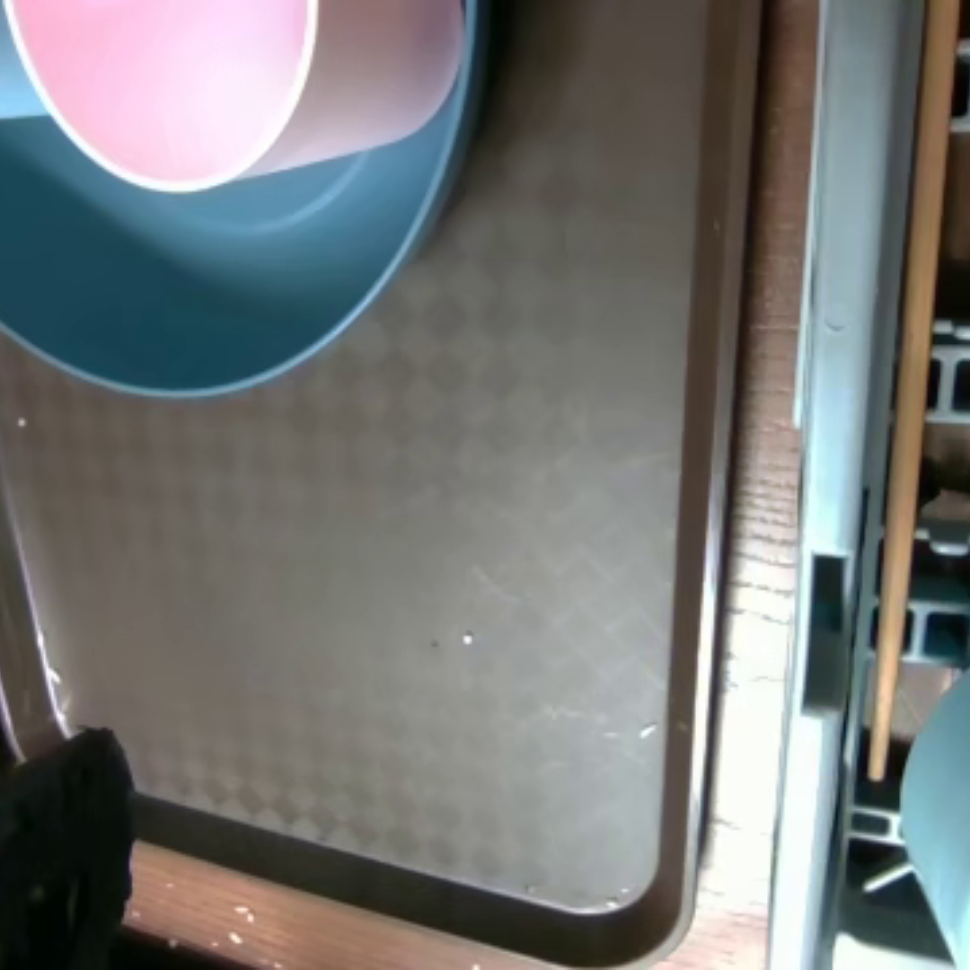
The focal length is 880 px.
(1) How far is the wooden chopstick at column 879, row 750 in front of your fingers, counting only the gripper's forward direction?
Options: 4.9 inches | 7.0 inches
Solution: 4.9 inches
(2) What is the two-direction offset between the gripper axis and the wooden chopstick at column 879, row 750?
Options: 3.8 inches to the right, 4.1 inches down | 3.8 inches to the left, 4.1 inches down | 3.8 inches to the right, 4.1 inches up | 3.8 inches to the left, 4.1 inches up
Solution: 3.8 inches to the right, 4.1 inches down
